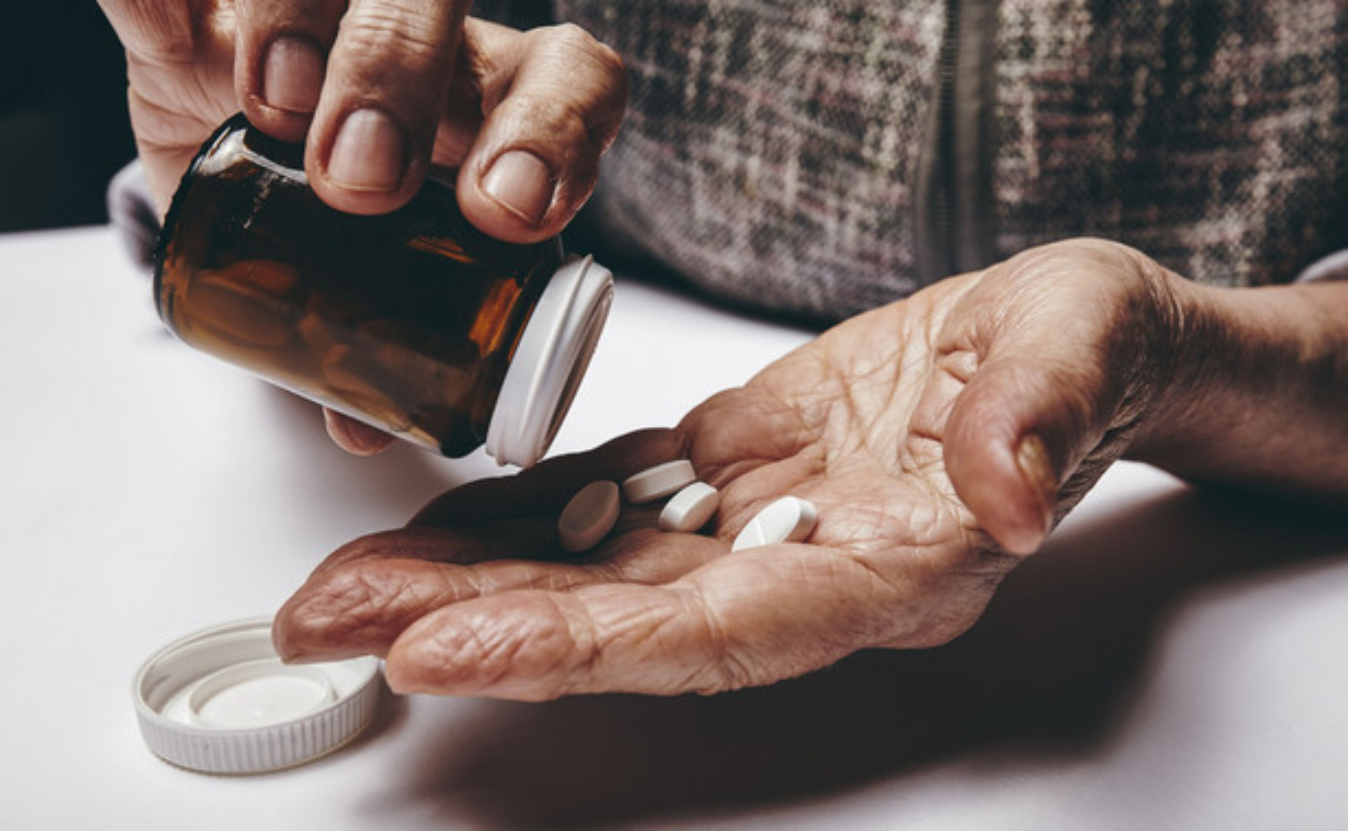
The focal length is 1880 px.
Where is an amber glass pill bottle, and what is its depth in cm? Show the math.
Pixel: (378, 301)
Endpoints: (167, 222), (579, 380)
Apparent size = √((579 − 167)² + (380 − 222)²) = 441 px
Actual size ≈ 7.3 cm
Distance from the camera = focal length × actual size / apparent size = 1880 × 7.3 / 441 = 31.1 cm
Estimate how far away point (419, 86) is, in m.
0.321
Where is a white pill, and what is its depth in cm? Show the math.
Pixel: (779, 525)
Endpoints: (730, 547), (814, 507)
Apparent size = √((814 − 730)² + (547 − 507)²) = 93 px
Actual size ≈ 1.6 cm
Distance from the camera = focal length × actual size / apparent size = 1880 × 1.6 / 93 = 32.3 cm
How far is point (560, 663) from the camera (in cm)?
28.5
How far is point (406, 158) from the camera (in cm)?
31.4
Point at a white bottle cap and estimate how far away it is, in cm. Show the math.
Pixel: (248, 702)
Endpoints: (134, 698), (378, 702)
Apparent size = √((378 − 134)² + (702 − 698)²) = 244 px
Actual size ≈ 4.3 cm
Distance from the camera = focal length × actual size / apparent size = 1880 × 4.3 / 244 = 33.1 cm
